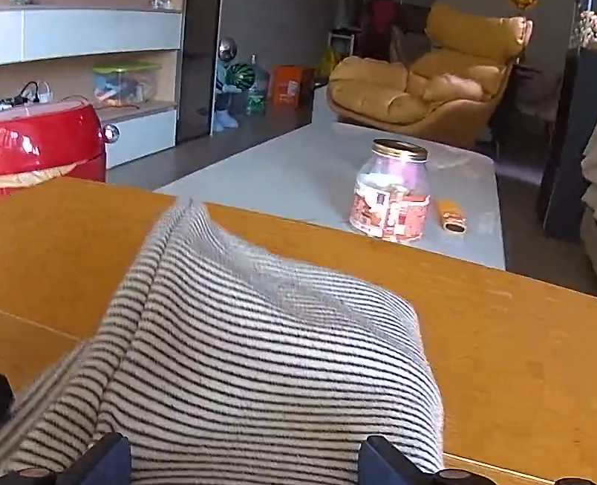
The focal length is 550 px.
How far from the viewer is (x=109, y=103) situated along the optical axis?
2.66 m

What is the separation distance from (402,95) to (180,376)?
7.990ft

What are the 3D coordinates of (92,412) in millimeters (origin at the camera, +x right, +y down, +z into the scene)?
(-55, 45, 137)

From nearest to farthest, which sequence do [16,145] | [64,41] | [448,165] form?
1. [16,145]
2. [448,165]
3. [64,41]

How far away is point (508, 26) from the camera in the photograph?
2.55 meters

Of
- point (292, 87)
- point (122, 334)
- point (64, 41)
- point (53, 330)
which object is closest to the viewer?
point (122, 334)

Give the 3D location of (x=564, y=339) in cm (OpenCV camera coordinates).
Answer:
(20.3, 6.7, 38.2)

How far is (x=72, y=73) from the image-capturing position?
246.7 centimetres

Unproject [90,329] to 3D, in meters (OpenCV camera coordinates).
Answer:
(-0.126, 0.051, 0.317)

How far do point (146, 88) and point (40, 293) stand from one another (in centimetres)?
276.8

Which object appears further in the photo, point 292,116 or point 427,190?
point 292,116

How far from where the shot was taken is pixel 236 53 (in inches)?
146.83

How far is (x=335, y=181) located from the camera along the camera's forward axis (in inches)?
45.25

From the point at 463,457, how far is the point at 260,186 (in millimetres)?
838

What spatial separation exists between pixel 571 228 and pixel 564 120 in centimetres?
50.5

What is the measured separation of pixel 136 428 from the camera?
0.13 metres

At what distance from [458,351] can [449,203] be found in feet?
2.49

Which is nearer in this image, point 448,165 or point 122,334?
point 122,334

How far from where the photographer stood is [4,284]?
354 mm

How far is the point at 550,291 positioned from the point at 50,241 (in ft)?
1.43

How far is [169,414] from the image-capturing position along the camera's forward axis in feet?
0.46

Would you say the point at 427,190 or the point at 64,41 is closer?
the point at 427,190

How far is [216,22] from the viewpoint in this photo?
3.14m
